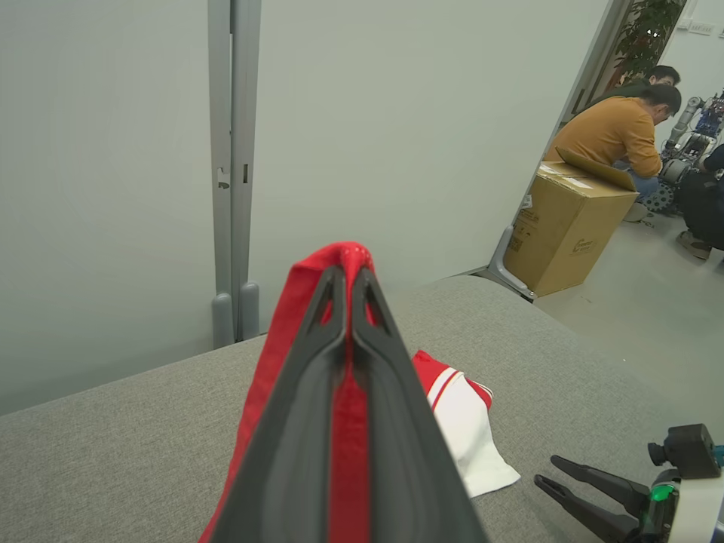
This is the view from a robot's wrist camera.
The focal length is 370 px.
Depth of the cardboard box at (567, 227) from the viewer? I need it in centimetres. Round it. 120 cm.
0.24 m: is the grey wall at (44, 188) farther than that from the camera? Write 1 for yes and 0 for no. 1
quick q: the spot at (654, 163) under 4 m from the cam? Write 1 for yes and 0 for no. 1
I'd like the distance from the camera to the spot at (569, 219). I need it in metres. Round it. 1.19 m or so.
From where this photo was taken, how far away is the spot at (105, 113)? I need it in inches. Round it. 15 in from the camera.
